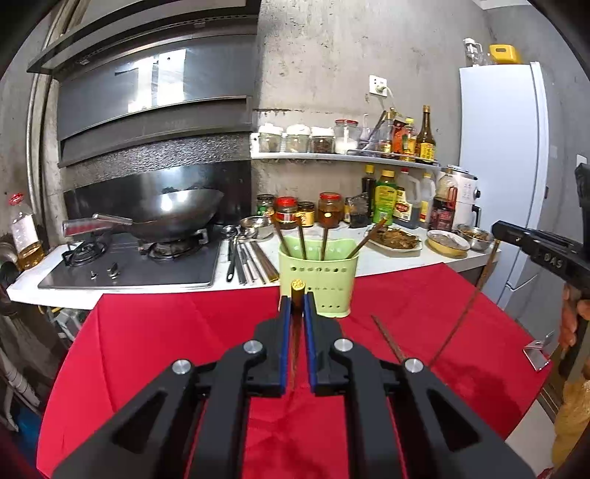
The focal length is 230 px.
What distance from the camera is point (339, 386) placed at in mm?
65

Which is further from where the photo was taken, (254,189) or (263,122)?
(254,189)

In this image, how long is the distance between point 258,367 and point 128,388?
0.345 metres

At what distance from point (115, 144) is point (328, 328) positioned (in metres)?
0.958

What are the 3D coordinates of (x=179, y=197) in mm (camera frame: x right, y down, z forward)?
(-422, -188, 747)

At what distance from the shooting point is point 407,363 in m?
0.065

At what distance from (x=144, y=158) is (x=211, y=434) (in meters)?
0.947

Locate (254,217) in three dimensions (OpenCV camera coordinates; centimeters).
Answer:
(-14.5, -11.4, 82.3)

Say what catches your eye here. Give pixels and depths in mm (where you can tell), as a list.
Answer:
- light green perforated utensil holder [318,279]: 394 mm
- brown chopstick [297,290]: 113 mm
- white fridge [501,177]
- wok [173,217]: 488 mm
- red cloth [184,349]: 331 mm

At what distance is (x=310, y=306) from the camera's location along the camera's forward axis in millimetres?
110

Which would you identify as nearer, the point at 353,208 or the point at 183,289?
the point at 183,289

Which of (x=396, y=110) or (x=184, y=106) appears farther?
(x=396, y=110)

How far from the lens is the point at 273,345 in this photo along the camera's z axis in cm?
8.2

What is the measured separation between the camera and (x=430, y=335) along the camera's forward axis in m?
0.363

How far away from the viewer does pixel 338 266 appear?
381 mm

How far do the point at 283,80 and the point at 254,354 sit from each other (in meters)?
0.903

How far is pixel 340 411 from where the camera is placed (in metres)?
0.247

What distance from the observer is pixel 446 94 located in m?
0.779
